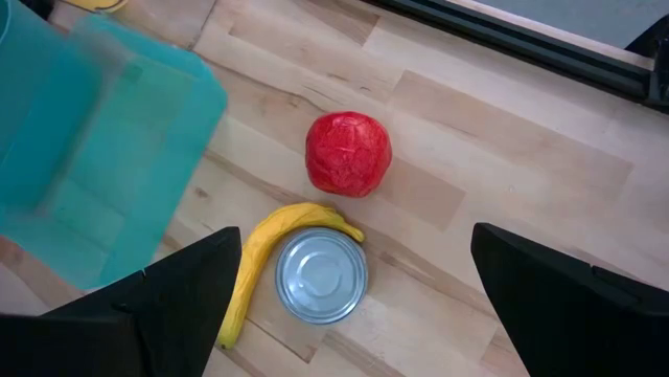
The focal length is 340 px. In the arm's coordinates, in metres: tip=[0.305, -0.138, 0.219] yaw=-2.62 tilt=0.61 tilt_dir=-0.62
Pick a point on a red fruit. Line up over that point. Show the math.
Red fruit: pixel (349, 151)
Where the gripper would land: (410, 249)
Error right in the image ≈ -0.041 m
Error up in the image ≈ 0.078 m
Image right, in the arm's axes = (cos(yaw), sin(yaw)) = (cos(-2.62), sin(-2.62)) = (-0.867, -0.498)
Image up, in the arm's axes = (-sin(yaw), cos(yaw)) = (0.498, -0.867)
Move = error right · image right + error up · image up = -0.041 · (-0.867, -0.498) + 0.078 · (0.498, -0.867) = (0.074, -0.047) m
Target = tip + move = (0.305, -0.138) + (0.074, -0.047) = (0.379, -0.185) m
Distance to move = √(0.074² + (-0.047)²) = 0.088 m
Lined up already (within 0.02 m)? 0.088 ≥ 0.02, so no
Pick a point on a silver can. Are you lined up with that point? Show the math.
Silver can: pixel (321, 265)
Where the gripper would land: (410, 249)
Error right in the image ≈ -0.079 m
Error up in the image ≈ -0.015 m
Image right, in the arm's axes = (cos(yaw), sin(yaw)) = (cos(-2.62), sin(-2.62)) = (-0.867, -0.498)
Image up, in the arm's axes = (-sin(yaw), cos(yaw)) = (0.498, -0.867)
Move = error right · image right + error up · image up = -0.079 · (-0.867, -0.498) + (-0.015) · (0.498, -0.867) = (0.061, 0.052) m
Target = tip + move = (0.305, -0.138) + (0.061, 0.052) = (0.366, -0.086) m
Distance to move = √(0.061² + 0.052²) = 0.080 m
Lined up (within 0.02 m)? 0.080 ≥ 0.02, so no
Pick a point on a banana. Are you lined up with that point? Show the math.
Banana: pixel (300, 215)
Where the gripper would land: (410, 249)
Error right in the image ≈ -0.099 m
Error up in the image ≈ 0.031 m
Image right, in the arm's axes = (cos(yaw), sin(yaw)) = (cos(-2.62), sin(-2.62)) = (-0.867, -0.498)
Image up, in the arm's axes = (-sin(yaw), cos(yaw)) = (0.498, -0.867)
Move = error right · image right + error up · image up = -0.099 · (-0.867, -0.498) + 0.031 · (0.498, -0.867) = (0.101, 0.022) m
Target = tip + move = (0.305, -0.138) + (0.101, 0.022) = (0.406, -0.116) m
Distance to move = √(0.101² + 0.022²) = 0.103 m
Lined up (within 0.02 m)? 0.103 ≥ 0.02, so no
